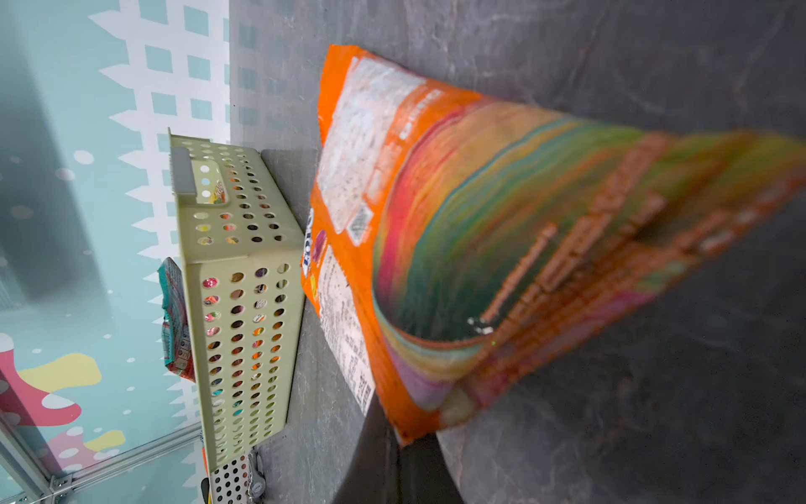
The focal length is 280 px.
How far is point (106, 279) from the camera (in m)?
0.547
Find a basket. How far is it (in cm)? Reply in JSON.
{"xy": [239, 229], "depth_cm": 20.7}
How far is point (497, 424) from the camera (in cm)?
10.2
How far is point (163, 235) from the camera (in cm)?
56.0
